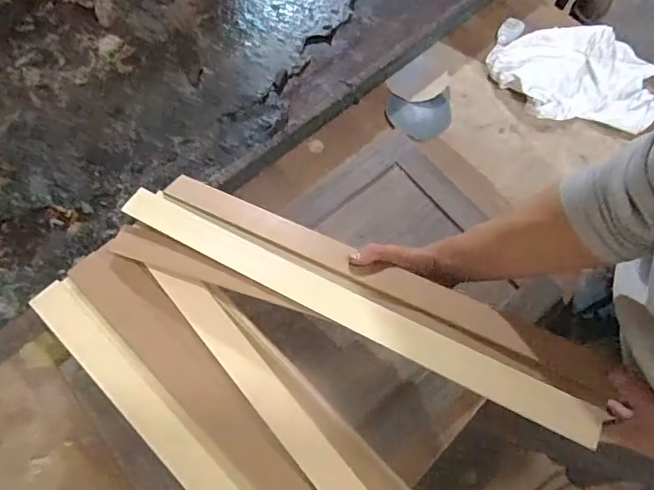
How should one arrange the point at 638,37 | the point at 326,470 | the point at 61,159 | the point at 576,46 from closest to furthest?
the point at 326,470 → the point at 61,159 → the point at 576,46 → the point at 638,37

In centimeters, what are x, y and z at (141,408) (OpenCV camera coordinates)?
(-21.2, 18.7, 53.8)

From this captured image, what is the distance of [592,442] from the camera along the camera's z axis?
0.444 metres

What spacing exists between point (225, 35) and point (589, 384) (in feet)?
2.726

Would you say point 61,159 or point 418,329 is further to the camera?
point 61,159

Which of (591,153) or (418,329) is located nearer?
(418,329)

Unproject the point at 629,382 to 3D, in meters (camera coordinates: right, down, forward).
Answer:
(0.297, 0.135, 0.464)

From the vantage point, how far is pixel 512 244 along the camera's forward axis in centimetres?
50.6

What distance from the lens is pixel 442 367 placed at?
0.509m

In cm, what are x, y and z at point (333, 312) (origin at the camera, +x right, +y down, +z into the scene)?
(0.7, 7.7, 54.1)

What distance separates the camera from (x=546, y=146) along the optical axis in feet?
2.776

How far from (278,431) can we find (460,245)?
0.967 ft

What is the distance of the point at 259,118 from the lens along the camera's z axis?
2.799ft

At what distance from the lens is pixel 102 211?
76.4 cm

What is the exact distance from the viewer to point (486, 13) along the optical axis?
3.105ft

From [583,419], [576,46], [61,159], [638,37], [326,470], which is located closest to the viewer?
[583,419]

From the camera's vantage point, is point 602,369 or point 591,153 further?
point 591,153

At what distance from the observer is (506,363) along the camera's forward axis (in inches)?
19.61

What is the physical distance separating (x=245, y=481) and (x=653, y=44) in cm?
199.8

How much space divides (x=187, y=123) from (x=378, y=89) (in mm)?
356

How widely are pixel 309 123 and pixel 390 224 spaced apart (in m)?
0.220

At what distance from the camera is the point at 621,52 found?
88.1cm

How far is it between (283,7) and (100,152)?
454 millimetres
